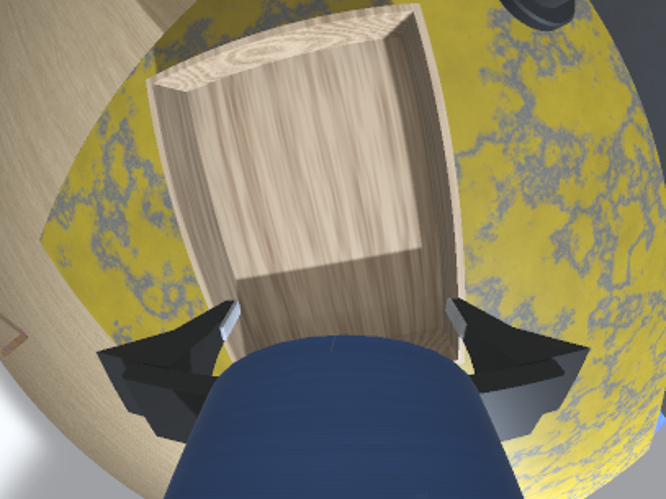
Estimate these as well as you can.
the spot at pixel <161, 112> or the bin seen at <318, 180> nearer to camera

the spot at pixel <161, 112>

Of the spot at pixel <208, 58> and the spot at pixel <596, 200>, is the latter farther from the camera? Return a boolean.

true

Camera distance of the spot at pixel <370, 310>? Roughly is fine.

281 mm

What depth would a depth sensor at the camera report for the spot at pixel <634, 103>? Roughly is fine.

188 mm

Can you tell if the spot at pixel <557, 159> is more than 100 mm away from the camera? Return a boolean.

true

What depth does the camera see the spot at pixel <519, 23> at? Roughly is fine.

183 mm

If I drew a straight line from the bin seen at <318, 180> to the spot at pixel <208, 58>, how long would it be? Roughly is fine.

130 mm

